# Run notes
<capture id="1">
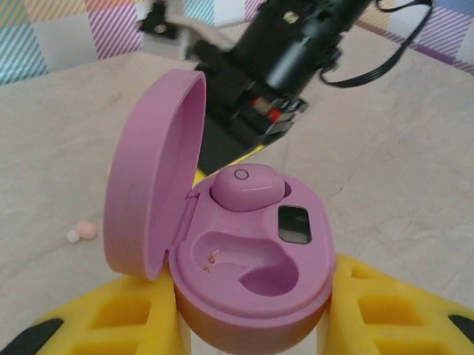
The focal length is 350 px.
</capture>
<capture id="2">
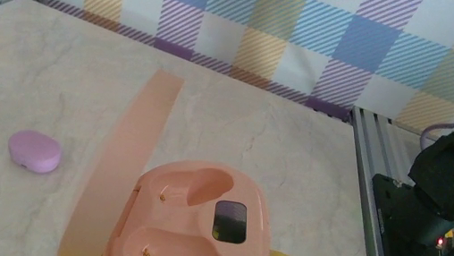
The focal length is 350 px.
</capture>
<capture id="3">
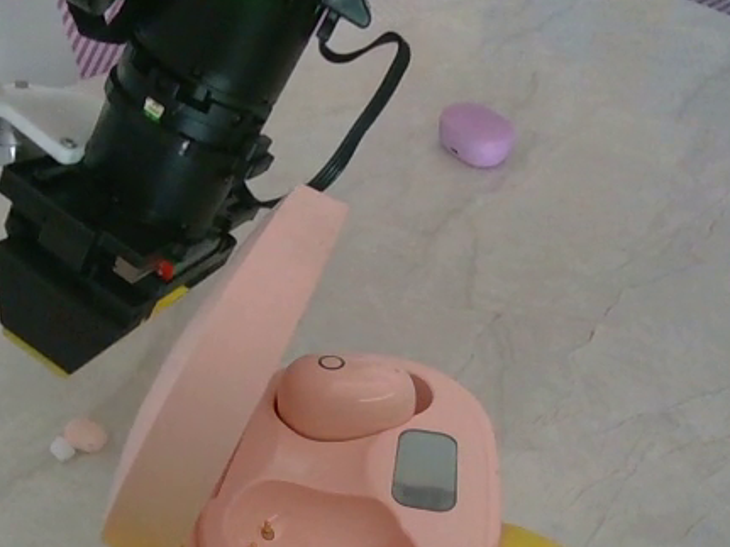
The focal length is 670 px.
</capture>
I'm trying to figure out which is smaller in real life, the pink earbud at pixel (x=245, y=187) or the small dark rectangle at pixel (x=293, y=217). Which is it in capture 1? small dark rectangle
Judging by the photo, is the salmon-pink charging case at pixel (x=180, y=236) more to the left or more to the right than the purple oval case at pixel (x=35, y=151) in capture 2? right
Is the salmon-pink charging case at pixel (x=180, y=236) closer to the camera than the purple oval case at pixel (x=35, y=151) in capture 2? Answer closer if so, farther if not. closer
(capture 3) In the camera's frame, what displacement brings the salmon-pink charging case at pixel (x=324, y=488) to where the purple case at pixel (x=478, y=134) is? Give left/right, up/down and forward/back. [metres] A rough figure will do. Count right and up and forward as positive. 0.10, 0.16, 0.39
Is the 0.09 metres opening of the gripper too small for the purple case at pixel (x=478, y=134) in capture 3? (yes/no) no
